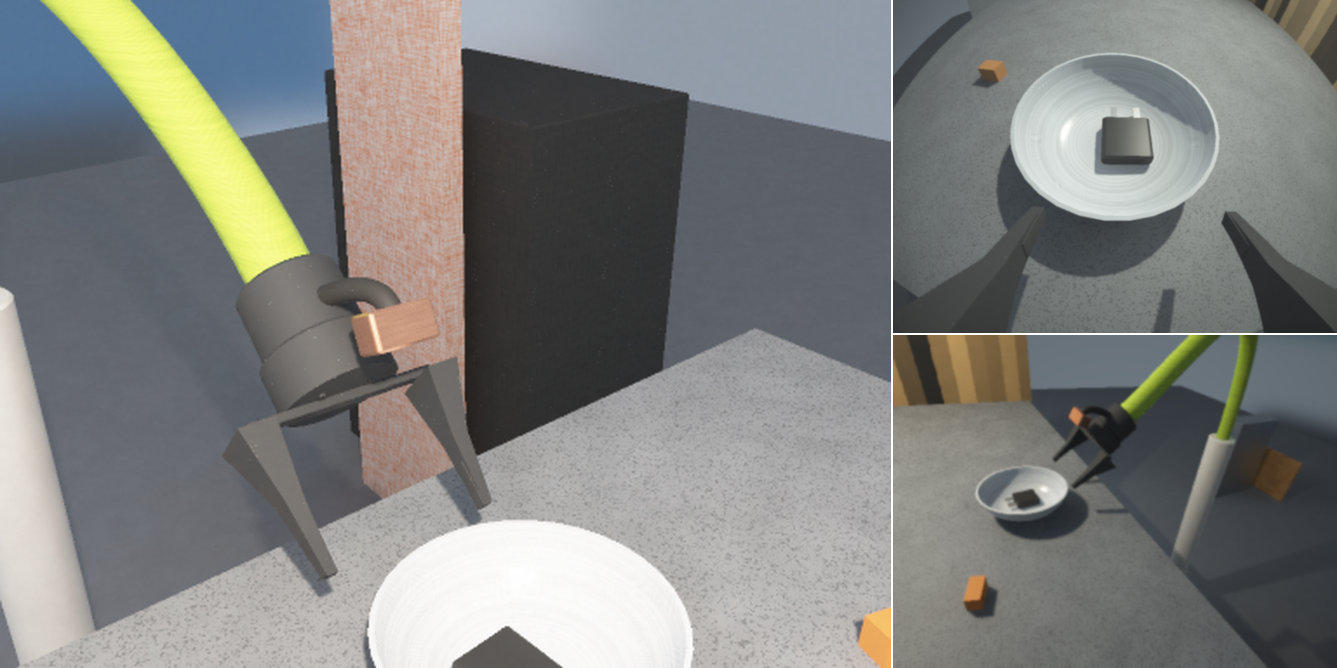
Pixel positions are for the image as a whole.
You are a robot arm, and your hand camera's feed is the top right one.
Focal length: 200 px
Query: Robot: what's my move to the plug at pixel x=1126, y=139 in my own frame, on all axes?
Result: left 0.5 centimetres / up 2.1 centimetres / forward 8.0 centimetres
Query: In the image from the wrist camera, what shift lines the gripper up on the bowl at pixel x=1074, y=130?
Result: left 5.6 centimetres / up 2.5 centimetres
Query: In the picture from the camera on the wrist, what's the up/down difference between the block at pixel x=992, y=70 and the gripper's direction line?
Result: up 10.2 centimetres
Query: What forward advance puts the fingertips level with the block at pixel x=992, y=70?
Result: 15.5 centimetres
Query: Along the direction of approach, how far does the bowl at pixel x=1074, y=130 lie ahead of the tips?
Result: 10.2 centimetres
